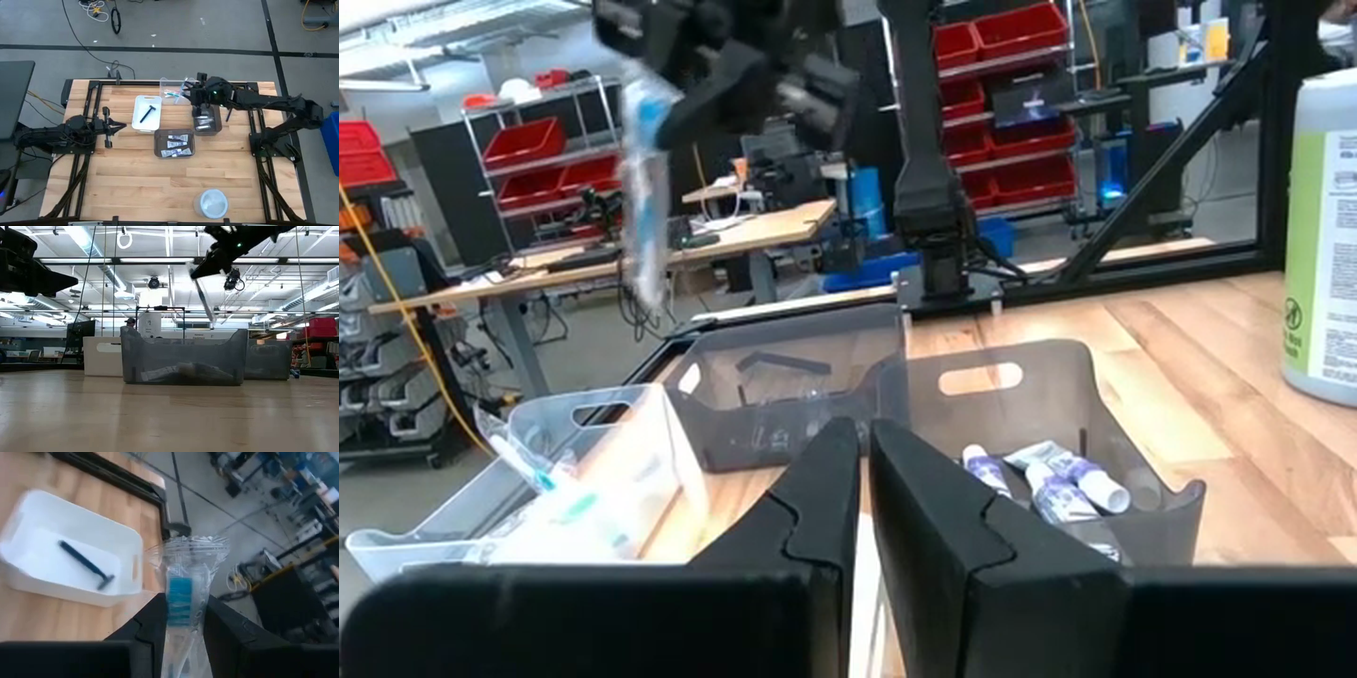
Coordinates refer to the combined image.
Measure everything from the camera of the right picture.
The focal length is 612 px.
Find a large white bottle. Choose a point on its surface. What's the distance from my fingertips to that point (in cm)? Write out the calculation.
Where the fingertips would meet: pixel (865, 451), depth ~ 11.0 cm
Large white bottle: pixel (1344, 238), depth ~ 38.0 cm
Ahead = object depth - fingertip depth = 38.0 - 11.0 = 27.0 cm
Right of the fingertips ~ 32.8 cm
Down from the fingertips ~ -8.6 cm
Distance = sqrt(ahead**2 + right**2 + down**2) = sqrt(27.0**2 + 32.8**2 + (-8.6)**2) = 43.3 cm
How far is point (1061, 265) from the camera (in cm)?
73.1
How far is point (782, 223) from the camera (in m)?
2.261
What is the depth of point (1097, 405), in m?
0.388
